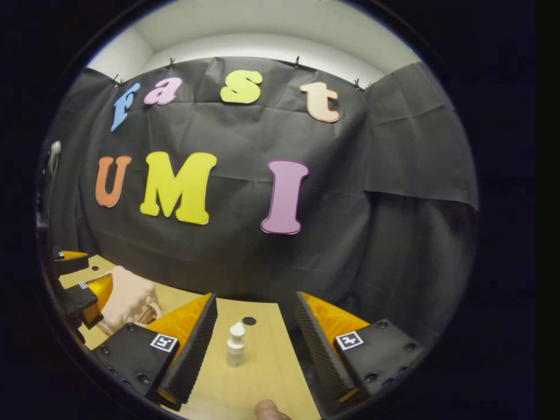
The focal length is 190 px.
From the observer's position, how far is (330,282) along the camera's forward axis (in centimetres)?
85.8

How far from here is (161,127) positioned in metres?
0.702

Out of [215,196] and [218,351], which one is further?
[215,196]

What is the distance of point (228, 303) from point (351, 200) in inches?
30.55

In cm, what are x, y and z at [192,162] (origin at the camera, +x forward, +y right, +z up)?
(71.8, -35.5, 23.4)

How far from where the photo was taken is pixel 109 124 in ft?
2.205

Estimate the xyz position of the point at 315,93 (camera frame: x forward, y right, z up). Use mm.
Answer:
(806, 204, 677)

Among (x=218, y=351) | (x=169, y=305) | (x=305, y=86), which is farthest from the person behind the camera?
(x=305, y=86)

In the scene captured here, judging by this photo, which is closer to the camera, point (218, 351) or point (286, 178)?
point (218, 351)

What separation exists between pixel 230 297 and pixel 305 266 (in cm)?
38.7

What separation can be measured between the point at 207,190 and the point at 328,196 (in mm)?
515

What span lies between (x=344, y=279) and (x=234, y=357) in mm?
701

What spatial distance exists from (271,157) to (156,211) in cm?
56.0

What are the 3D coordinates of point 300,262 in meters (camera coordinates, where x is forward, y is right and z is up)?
(0.823, 0.095, -0.259)

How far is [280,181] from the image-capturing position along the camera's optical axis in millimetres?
768

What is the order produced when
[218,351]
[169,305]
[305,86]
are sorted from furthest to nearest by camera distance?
[305,86] > [169,305] > [218,351]

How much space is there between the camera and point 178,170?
72.3 centimetres

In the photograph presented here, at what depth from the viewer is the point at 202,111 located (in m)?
0.729

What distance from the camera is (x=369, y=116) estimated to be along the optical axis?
88.2cm

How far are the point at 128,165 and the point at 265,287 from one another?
95.8 cm

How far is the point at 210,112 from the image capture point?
732 mm

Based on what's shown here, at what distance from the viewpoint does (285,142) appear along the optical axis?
2.550 ft

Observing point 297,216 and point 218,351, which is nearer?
point 218,351
